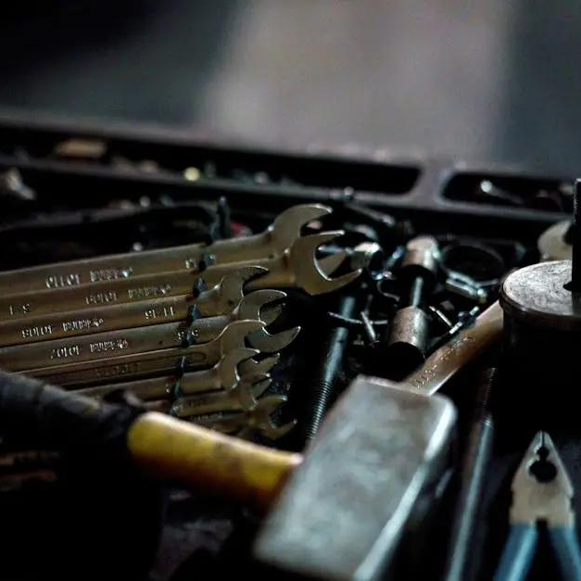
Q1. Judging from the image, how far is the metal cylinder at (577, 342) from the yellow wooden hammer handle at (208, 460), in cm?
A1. 15.9

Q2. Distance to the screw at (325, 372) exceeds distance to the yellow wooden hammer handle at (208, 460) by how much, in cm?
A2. 10.5

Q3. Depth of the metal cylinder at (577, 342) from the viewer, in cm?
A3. 66.4

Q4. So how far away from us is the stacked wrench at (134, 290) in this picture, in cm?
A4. 74.5

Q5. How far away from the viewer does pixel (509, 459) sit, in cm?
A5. 68.0

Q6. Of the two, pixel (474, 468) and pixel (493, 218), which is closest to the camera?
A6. pixel (474, 468)

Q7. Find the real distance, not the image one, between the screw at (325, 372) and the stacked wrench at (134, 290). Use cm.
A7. 9.7

